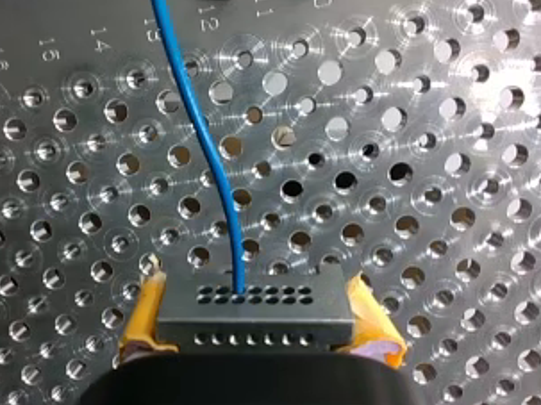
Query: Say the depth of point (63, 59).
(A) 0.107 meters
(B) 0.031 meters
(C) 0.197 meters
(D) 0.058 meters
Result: C
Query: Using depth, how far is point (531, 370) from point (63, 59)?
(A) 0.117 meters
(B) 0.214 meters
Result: B
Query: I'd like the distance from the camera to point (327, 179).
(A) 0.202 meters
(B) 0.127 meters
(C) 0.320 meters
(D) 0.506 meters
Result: A
